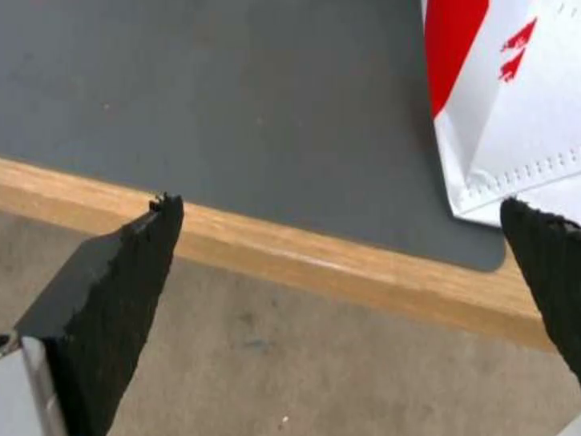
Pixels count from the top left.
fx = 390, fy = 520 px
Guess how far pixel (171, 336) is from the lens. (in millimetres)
963 millimetres
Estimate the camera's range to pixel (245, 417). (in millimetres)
893 millimetres
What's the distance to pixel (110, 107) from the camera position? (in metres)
0.268 metres
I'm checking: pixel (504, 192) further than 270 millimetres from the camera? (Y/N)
N
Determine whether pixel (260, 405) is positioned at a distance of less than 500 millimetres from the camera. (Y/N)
N
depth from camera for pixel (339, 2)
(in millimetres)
357 millimetres
